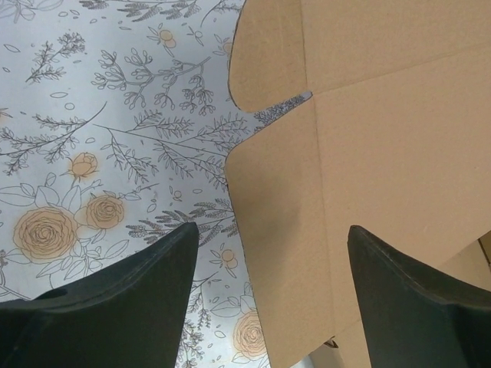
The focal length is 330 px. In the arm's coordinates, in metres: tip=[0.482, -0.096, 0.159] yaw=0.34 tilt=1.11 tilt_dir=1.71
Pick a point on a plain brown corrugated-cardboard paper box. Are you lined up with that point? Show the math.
Plain brown corrugated-cardboard paper box: at (427, 142)
Spot straight below the gripper: (262, 231)
Gap right in the picture ≈ 0.117 m
Gap up in the picture ≈ 0.063 m
Picture right, in the arm's axes = (cos(yaw), sin(yaw)) = (cos(0.34), sin(0.34)) = (0.943, 0.333)
Picture up, in the arm's axes = (-sin(yaw), cos(yaw)) = (-0.333, 0.943)
Move = gap right × picture right + gap up × picture up = 0.117 × (0.943, 0.333) + 0.063 × (-0.333, 0.943) = (0.089, 0.098) m
Target = tip + move = (0.482, -0.096) + (0.089, 0.098) = (0.571, 0.002) m
Length of the move = √(0.089² + 0.098²) = 0.132 m
Lined up (within 0.02 m)? 0.132 ≥ 0.02, so no
